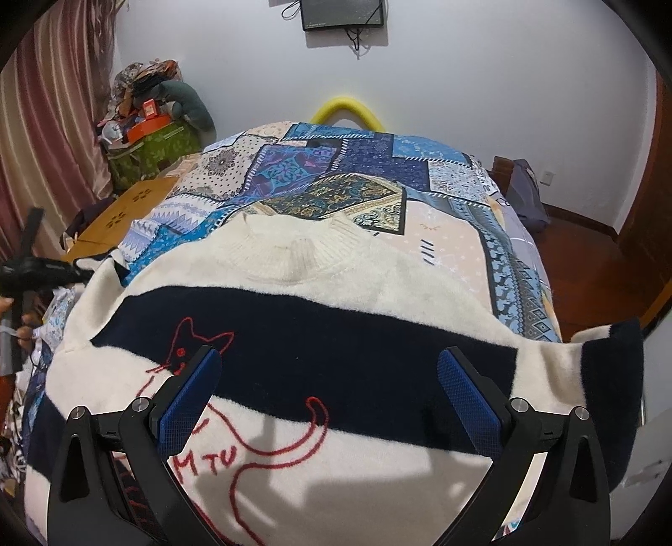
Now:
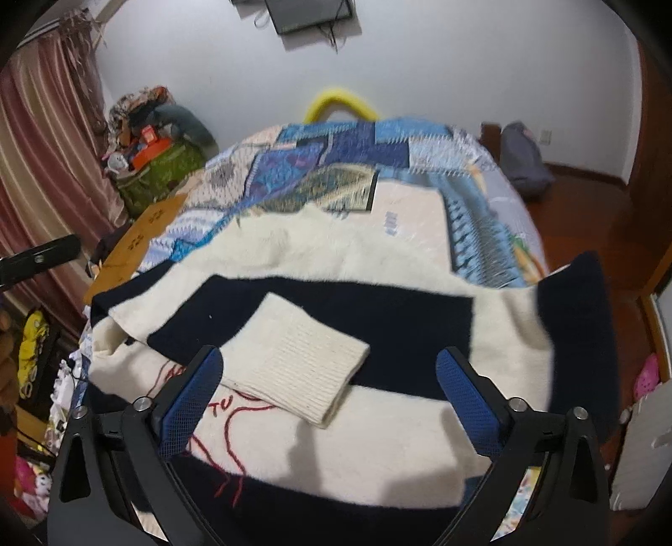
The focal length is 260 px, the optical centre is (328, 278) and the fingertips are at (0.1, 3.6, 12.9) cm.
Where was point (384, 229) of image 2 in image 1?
[422, 257]
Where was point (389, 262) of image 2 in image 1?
[435, 299]
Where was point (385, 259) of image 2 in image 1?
[430, 295]
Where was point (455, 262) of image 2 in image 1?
[496, 306]
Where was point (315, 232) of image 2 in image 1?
[348, 249]
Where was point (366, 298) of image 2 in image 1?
[407, 336]
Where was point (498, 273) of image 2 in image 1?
[535, 323]
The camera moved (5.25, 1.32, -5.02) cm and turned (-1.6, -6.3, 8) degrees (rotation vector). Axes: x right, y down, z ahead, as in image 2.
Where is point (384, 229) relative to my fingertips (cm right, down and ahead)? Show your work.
Match in image 1: (422, 257)
Lens distortion: small
Corrected for the turn = (422, 257) rotated by (1.6, 6.3, -8) degrees = (451, 233)
Parallax in x = 451 - 384 = 67 px
Pixels from centre = 451 - 328 = 123 px
Depth = (focal length * move right - pixels from centre * move ahead) / parallax = (260 * 5.25 - 123 * (-5.02)) / 67 = (1365 - (-617.46)) / 67 = 1982.46 / 67 = 29.6 cm
Right of the camera ≈ 6.6 cm
Down from the camera ≈ -5.7 cm
Offset = (right, down, depth) - fingertips = (6.6, -5.7, 29.6) - (0.1, 3.6, 12.9) = (6.5, -9.3, 16.7) cm
Would the fingertips close on that exact spot? no
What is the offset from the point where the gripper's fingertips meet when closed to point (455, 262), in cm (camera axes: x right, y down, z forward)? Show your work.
Match in image 1: (496, 306)
Lens distortion: too large to triangulate
Depth by eye ≈ 23.5 cm
Right of the camera ≈ 12.5 cm
Down from the camera ≈ -1.6 cm
Offset = (right, down, depth) - fingertips = (12.5, -1.6, 23.5) - (0.1, 3.6, 12.9) = (12.4, -5.2, 10.6) cm
Would the fingertips close on that exact spot? no
